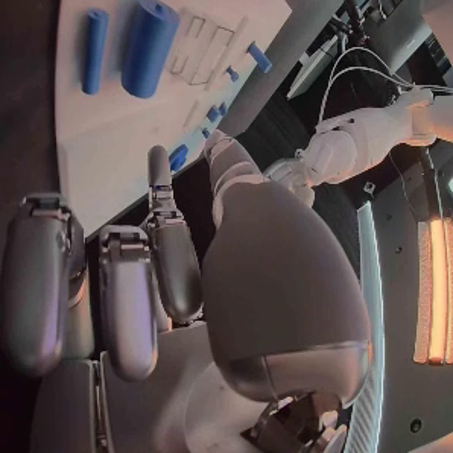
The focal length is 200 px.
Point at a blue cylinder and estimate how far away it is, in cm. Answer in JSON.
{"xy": [155, 25], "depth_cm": 11.4}
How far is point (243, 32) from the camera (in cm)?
24.0
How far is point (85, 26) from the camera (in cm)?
10.1
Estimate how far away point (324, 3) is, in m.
0.39
